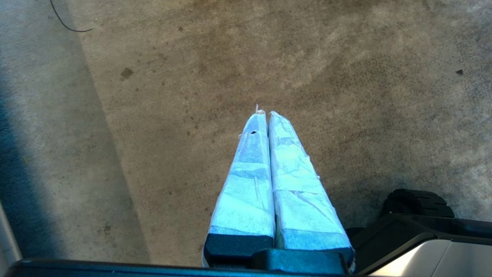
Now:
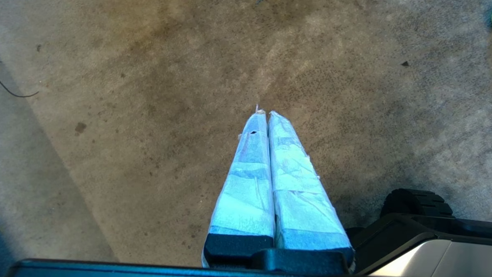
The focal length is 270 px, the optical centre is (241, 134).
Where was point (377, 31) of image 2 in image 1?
[439, 34]
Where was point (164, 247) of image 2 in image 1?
[186, 210]
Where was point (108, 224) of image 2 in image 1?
[134, 176]
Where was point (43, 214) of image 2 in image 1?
[71, 154]
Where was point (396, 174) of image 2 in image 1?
[429, 178]
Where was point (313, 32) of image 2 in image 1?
[376, 23]
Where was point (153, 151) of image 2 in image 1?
[195, 111]
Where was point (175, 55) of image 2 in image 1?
[236, 18]
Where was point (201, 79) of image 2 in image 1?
[258, 48]
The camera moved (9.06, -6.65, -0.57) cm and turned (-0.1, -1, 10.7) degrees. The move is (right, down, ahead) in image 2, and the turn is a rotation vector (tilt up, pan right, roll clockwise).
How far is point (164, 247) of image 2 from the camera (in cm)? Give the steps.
Same point in image 1: (186, 210)
Lens distortion: small
Without the rotation = (186, 210) rotated by (0.1, 1, -10.7) degrees = (206, 218)
Shift in x = 206 - 164 = 42 px
Pixels from centre = 206 - 241 = -35 px
Depth = (focal length · move right - pixels from centre · move ahead) / shift = (270 · 9.06 - (-35) · (-0.57)) / 42 = (2446.2 - 19.95) / 42 = 2426.25 / 42 = 57.8 cm
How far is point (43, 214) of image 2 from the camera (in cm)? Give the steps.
Same point in image 1: (71, 154)
Lens distortion: small
Without the rotation = (71, 154) rotated by (0.1, 1, -10.7) degrees = (84, 184)
Shift in x = 84 - 43 = 41 px
Pixels from centre = 84 - 241 = -157 px
Depth = (focal length · move right - pixels from centre · move ahead) / shift = (270 · 9.06 - (-157) · (-0.57)) / 41 = (2446.2 - 89.49) / 41 = 2356.71 / 41 = 57.5 cm
